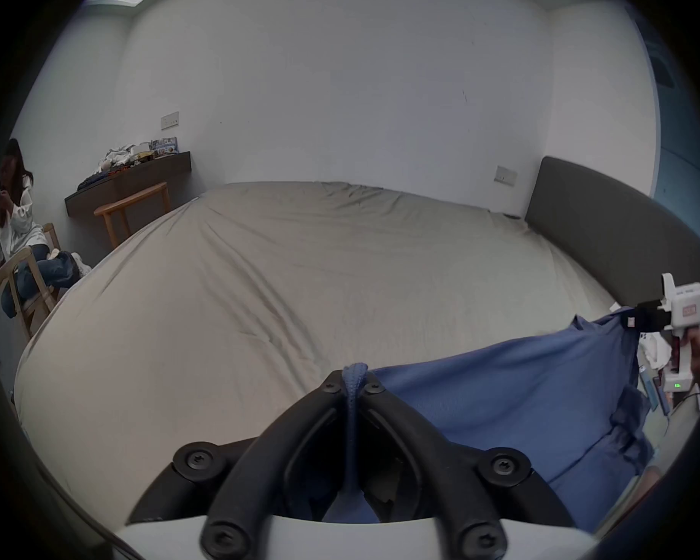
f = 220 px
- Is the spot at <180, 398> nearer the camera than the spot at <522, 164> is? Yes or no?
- Yes
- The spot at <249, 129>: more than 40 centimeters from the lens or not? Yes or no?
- Yes
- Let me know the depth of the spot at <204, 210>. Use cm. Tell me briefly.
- The depth is 70.6 centimeters.
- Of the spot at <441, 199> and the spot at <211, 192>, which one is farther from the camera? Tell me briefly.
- The spot at <441, 199>.
